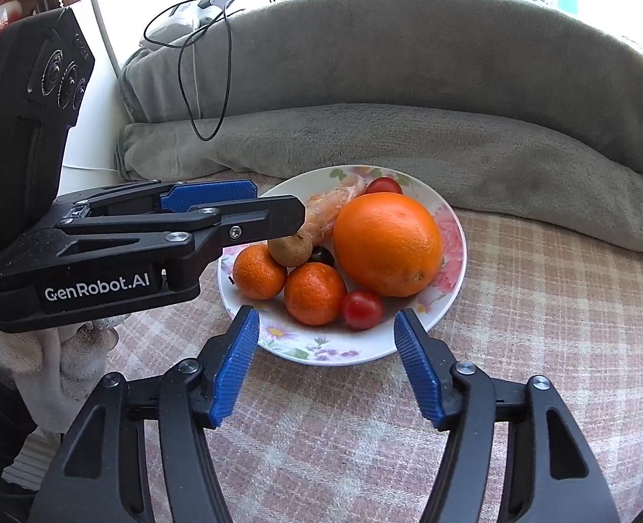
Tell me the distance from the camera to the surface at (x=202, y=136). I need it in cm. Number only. 30.6
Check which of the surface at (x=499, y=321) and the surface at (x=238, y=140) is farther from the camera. surface at (x=238, y=140)
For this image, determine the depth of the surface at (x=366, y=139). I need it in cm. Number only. 23.9
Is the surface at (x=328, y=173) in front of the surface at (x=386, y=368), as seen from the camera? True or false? false
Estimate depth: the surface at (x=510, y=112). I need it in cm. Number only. 18.4
